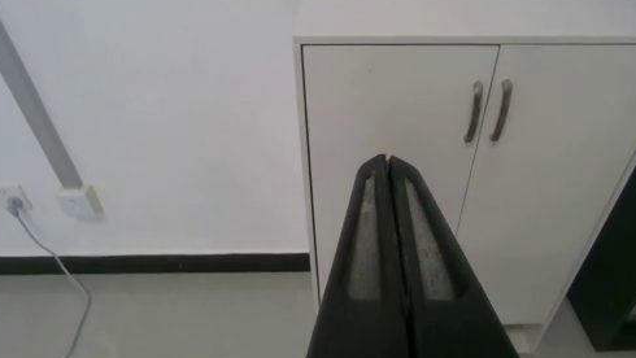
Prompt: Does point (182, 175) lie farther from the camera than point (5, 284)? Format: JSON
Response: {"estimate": false}

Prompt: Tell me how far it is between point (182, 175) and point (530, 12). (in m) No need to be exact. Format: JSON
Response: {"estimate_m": 0.9}

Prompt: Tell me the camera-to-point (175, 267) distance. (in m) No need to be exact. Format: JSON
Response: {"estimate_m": 1.4}

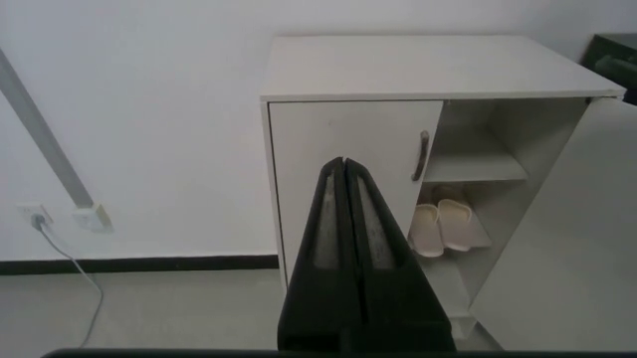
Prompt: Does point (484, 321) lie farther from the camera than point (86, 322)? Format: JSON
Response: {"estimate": false}

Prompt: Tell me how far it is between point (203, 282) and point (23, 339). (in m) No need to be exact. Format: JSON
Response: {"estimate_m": 0.6}

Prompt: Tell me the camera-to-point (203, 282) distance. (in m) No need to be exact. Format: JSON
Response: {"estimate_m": 1.2}

